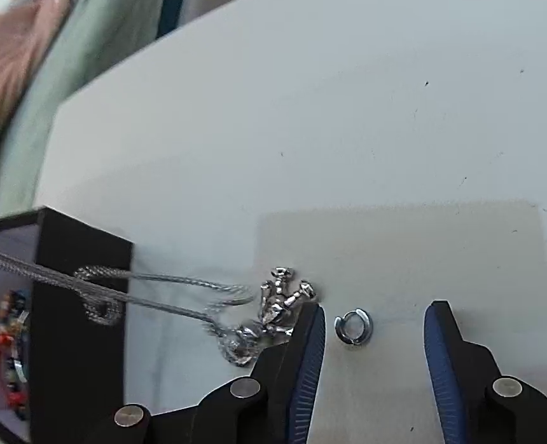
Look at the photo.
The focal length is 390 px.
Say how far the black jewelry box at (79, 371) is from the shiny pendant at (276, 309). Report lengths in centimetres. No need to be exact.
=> 10 centimetres.
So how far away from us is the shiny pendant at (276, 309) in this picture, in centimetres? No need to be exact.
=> 15 centimetres.
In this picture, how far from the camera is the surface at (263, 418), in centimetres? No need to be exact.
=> 8 centimetres.
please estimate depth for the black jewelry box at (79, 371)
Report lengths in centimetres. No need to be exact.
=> 16 centimetres.
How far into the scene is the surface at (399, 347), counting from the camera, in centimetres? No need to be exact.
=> 12 centimetres.
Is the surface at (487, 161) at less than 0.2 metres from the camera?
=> Yes.
